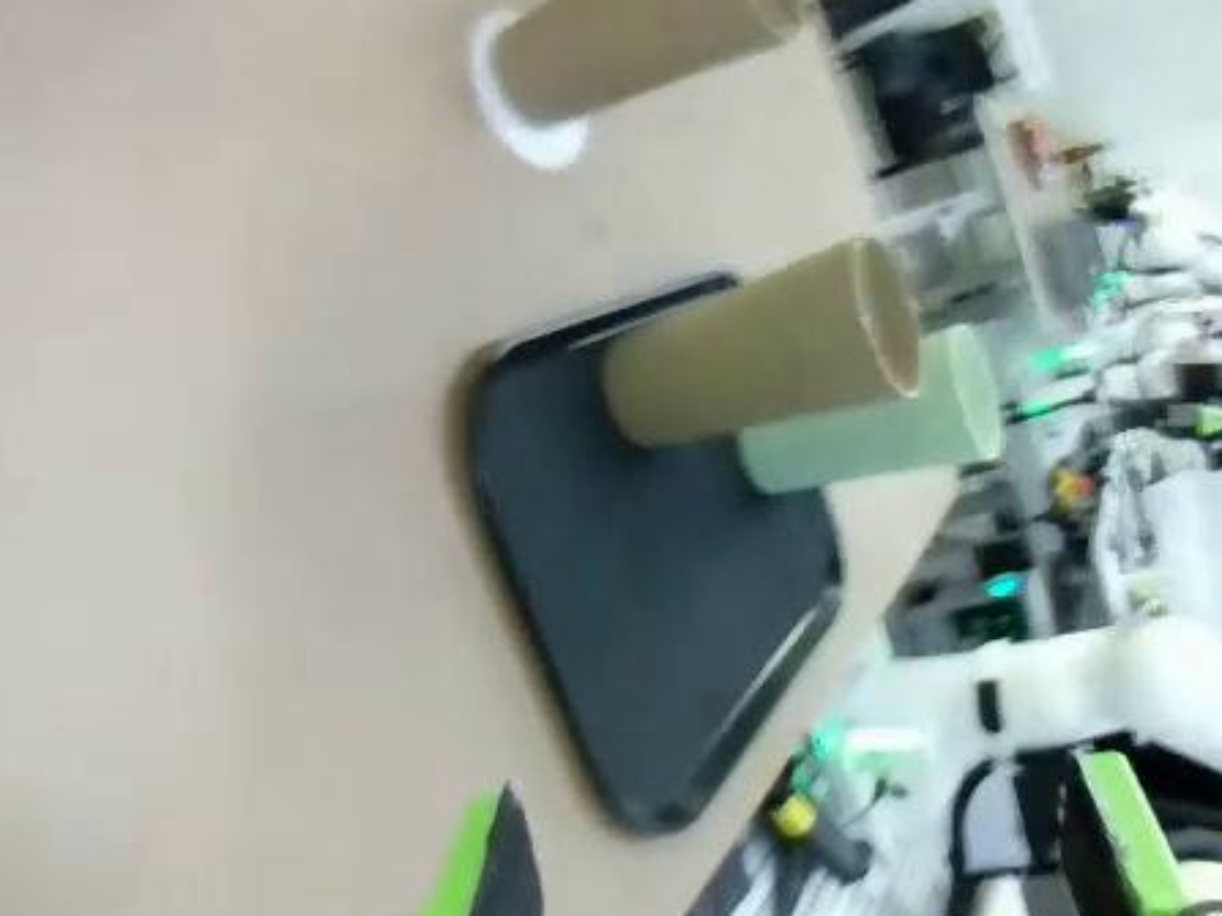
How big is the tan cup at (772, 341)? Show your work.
Physical span ≈ 17.2 cm
Edges: (603, 376), (914, 312)
Span in the image = √((914 - 603)² + (376 - 312)²) = 318 px
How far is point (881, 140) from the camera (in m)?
3.076
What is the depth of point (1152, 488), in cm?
250.9
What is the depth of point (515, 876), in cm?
11.6
